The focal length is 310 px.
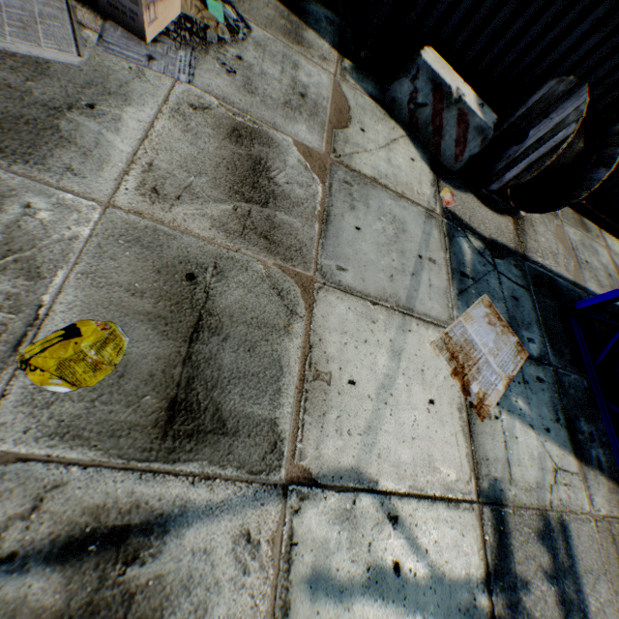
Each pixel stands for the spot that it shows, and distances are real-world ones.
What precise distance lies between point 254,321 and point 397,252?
2.24 metres

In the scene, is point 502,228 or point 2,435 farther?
point 502,228

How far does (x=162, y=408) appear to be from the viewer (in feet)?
7.23

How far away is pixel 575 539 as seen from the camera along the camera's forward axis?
3521 millimetres

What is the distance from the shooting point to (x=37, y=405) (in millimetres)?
1915

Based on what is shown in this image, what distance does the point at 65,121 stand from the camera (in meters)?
2.71

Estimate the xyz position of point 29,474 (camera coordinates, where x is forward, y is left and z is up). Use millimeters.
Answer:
(1787, 1617, -952)

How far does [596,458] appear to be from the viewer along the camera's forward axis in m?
4.27

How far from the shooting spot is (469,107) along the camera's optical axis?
4.89 meters

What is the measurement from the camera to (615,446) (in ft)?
14.8

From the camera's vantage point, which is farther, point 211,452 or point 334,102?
point 334,102

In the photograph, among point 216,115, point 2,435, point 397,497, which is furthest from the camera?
point 216,115

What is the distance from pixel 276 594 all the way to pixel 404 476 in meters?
1.40

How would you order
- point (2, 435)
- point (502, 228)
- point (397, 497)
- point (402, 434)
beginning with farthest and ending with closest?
point (502, 228)
point (402, 434)
point (397, 497)
point (2, 435)

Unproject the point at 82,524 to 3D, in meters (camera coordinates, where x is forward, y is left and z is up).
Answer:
(1.81, 1.32, -1.26)

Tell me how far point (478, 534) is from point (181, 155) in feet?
15.5

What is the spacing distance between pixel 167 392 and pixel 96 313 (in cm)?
77

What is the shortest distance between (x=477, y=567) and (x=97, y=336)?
3.79 m

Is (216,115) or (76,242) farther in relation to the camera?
(216,115)

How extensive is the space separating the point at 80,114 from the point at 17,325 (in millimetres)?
2026

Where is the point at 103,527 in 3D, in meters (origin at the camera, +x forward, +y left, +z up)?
(1.84, 1.22, -1.30)

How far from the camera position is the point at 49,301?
2152 mm

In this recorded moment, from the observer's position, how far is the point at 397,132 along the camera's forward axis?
531 cm
